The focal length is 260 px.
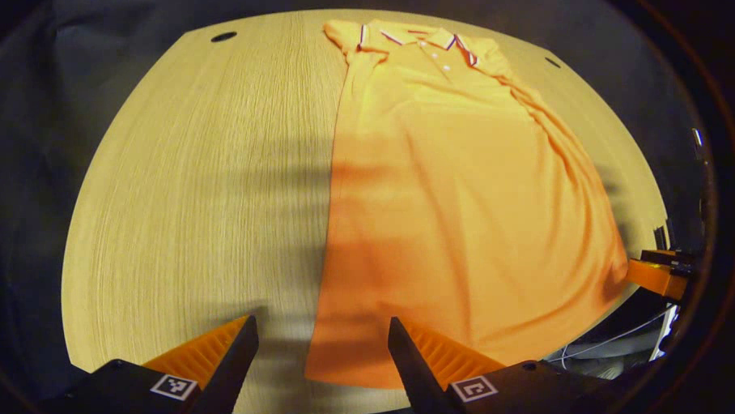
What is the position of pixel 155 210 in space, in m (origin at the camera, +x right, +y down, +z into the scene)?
(-0.187, 0.001, 0.175)

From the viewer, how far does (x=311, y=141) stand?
22.7 centimetres

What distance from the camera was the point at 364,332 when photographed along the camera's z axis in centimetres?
15.8

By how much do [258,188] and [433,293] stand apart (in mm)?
166

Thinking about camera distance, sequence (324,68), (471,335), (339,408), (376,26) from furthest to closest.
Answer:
(376,26) > (324,68) > (471,335) > (339,408)

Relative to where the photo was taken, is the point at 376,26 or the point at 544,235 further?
the point at 376,26

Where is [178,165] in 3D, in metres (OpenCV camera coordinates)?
(-0.181, -0.049, 0.199)

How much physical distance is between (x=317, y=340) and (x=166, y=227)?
0.162 m

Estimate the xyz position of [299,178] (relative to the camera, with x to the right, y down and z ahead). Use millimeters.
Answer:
(-55, -27, 206)

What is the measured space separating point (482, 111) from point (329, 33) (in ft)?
0.984

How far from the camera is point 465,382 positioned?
0.221ft

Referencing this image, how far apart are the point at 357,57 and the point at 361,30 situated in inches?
5.28

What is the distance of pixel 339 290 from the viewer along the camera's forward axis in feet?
0.556

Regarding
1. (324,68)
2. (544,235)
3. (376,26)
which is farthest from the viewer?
(376,26)

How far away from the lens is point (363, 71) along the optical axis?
28.7 centimetres

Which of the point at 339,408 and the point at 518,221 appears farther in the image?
the point at 518,221

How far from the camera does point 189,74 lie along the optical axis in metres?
0.287

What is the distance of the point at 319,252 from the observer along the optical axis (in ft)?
0.589

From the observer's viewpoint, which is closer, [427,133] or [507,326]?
[507,326]

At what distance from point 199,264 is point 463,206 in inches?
8.65

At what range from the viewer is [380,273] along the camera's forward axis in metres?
0.179

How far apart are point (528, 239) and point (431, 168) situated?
0.119 m

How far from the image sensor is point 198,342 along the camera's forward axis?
0.089m
